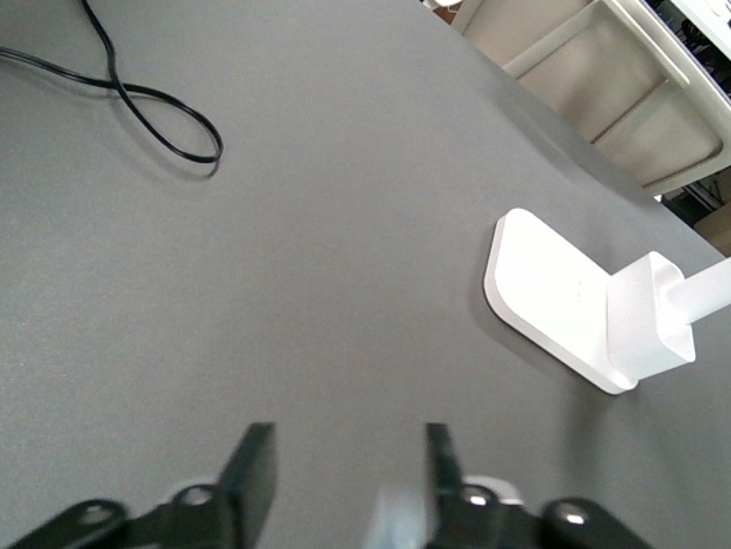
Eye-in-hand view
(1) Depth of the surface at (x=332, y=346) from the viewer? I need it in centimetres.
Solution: 32.8
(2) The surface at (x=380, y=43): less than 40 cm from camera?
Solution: no
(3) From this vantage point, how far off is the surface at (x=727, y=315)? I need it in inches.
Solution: 25.3
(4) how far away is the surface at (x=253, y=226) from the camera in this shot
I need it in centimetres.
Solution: 33.8
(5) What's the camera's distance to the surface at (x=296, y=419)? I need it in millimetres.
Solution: 294
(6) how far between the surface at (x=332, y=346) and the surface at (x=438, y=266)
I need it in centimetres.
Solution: 12.4
